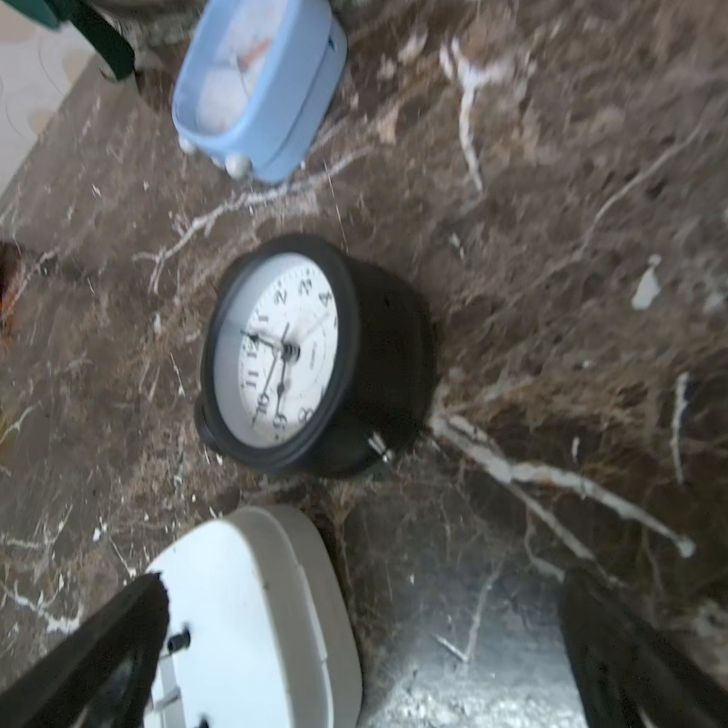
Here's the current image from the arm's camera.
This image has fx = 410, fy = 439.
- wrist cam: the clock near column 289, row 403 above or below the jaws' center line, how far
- 0.9 centimeters up.
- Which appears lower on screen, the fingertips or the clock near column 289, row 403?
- The fingertips.
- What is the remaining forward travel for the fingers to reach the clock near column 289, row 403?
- Roughly 6.3 centimeters.
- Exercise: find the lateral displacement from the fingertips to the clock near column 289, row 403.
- 2.7 centimeters left.
